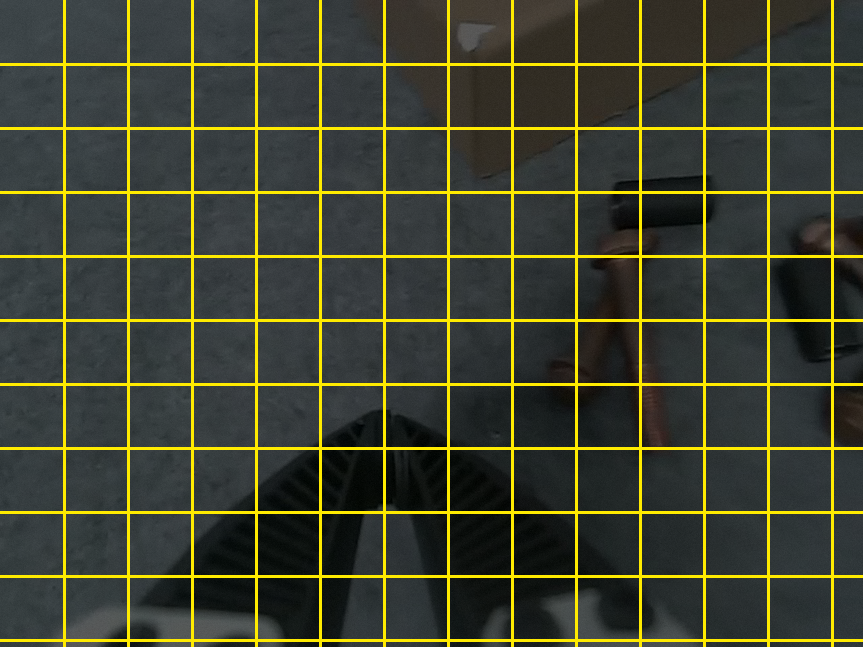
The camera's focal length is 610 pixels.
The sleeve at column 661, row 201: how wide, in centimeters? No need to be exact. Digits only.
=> 2
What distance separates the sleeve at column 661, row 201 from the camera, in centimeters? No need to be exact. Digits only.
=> 22
